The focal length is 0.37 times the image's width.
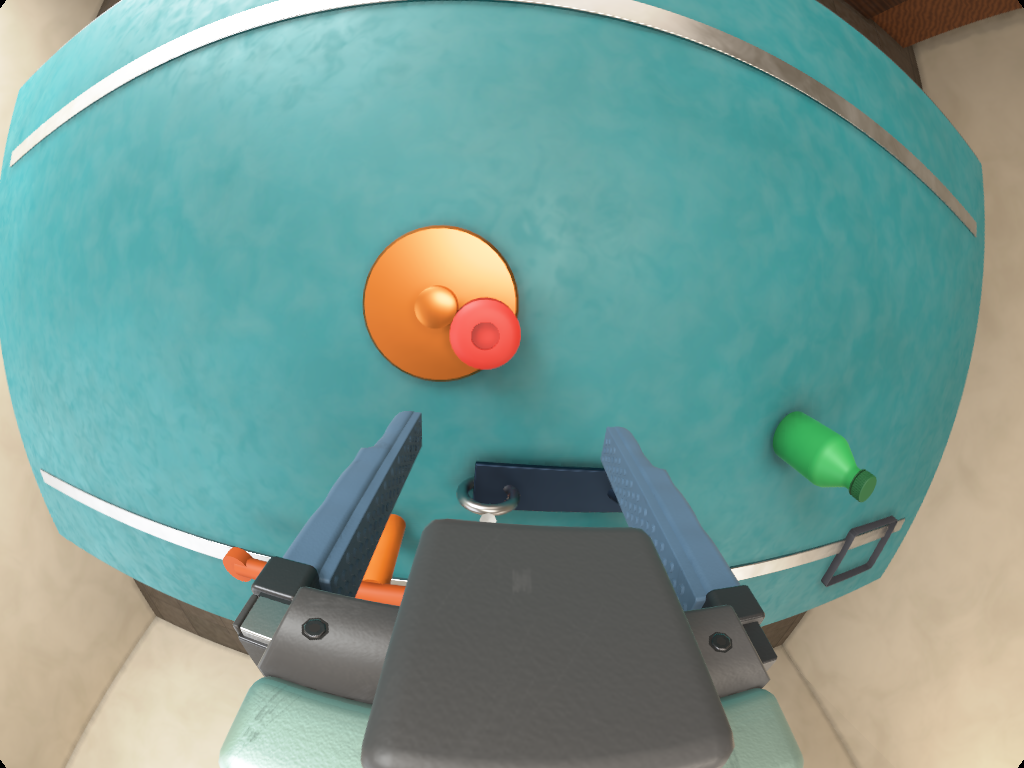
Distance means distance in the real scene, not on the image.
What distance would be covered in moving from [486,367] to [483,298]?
0.194 feet

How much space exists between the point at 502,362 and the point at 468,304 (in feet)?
0.187

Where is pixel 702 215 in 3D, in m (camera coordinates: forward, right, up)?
(0.323, 0.189, 0.168)

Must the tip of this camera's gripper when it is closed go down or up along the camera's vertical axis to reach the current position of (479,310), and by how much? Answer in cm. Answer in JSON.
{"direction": "up", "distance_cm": 8.3}

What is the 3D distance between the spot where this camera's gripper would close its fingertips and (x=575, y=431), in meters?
0.228

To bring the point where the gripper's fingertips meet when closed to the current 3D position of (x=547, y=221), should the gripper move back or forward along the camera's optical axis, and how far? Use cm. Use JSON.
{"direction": "forward", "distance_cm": 15.4}

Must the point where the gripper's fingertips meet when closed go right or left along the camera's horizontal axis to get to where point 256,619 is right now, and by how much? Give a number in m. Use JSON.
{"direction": "left", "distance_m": 0.049}

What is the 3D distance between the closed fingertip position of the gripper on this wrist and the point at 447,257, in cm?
20.9

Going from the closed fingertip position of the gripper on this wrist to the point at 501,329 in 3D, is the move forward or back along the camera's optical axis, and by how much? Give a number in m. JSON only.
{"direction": "forward", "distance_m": 0.147}

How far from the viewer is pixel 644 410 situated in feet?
1.255

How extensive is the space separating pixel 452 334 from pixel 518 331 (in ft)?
0.181

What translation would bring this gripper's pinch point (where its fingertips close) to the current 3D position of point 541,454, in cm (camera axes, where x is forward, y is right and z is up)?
(22.4, 3.0, -5.0)

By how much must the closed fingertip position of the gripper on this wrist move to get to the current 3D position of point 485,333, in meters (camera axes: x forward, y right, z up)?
(0.151, -0.023, 0.066)

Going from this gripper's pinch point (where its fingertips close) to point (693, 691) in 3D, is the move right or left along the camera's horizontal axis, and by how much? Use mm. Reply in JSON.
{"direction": "right", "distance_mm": 16}

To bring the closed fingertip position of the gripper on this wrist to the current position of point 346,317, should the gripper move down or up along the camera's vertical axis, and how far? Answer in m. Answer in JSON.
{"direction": "up", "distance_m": 0.086}

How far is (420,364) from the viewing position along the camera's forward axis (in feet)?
1.134

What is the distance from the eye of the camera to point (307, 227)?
0.306m

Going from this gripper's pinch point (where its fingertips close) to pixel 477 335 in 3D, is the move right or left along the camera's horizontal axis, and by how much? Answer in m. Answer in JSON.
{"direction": "left", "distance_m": 0.030}

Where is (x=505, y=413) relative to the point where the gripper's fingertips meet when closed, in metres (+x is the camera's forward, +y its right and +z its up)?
(0.207, -0.007, -0.006)

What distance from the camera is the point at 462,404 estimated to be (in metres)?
0.369
